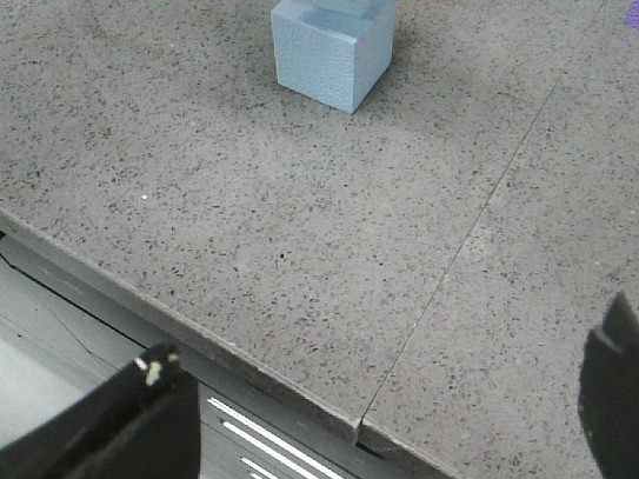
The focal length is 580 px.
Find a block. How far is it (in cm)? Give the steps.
Pixel: (333, 55)
Endpoints: (275, 59), (391, 48)
Apparent size = √((391 - 275)² + (59 - 48)²) = 117 px
Physical size ≈ 8.0 cm
Depth = focal length × physical size / apparent size = 580 × 8.0 / 117 = 39.7 cm
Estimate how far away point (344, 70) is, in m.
0.367
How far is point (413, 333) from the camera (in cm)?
30.9
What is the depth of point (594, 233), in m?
0.354
